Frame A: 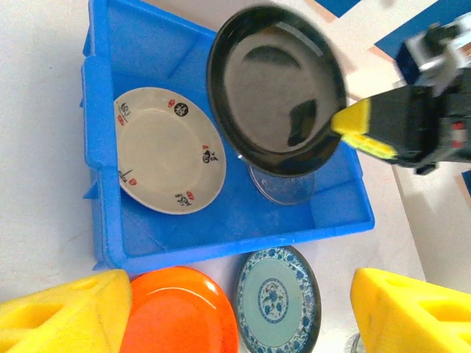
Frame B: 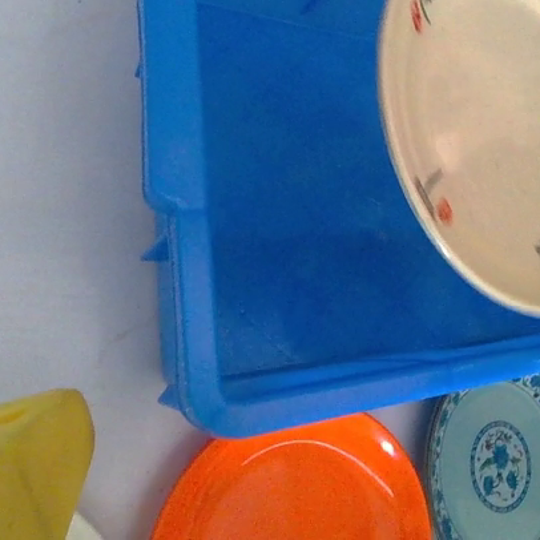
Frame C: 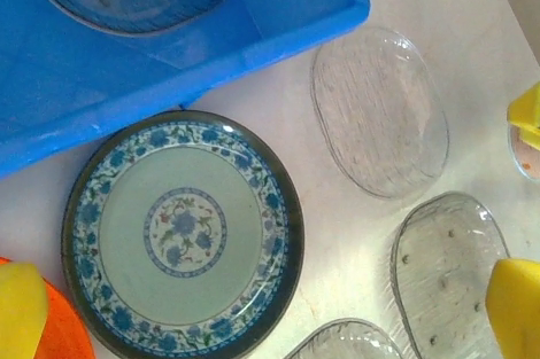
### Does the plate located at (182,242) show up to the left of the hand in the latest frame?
yep

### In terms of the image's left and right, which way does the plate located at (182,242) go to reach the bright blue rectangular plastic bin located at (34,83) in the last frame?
left

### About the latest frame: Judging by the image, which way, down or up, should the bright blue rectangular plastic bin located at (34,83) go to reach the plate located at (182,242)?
down

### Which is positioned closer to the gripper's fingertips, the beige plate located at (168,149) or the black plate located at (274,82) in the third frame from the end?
the black plate

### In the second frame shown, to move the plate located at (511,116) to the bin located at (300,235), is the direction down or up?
down

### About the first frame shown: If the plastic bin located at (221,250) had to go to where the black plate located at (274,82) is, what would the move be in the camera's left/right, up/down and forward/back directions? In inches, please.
1.8 inches right, then 5.7 inches up, then 1.1 inches forward

